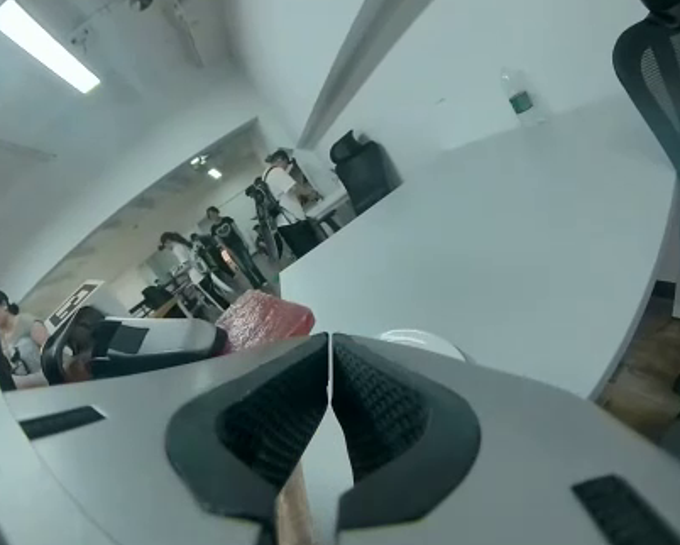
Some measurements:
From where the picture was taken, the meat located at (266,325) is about 154 mm away.
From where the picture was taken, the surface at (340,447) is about 247 mm away.
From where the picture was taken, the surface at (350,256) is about 701 mm away.
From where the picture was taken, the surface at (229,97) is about 2459 mm away.
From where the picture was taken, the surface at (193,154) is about 2492 mm away.
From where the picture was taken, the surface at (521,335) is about 222 mm away.
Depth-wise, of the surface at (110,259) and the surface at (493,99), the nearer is the surface at (493,99).
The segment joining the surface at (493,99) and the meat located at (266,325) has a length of 1013 mm.
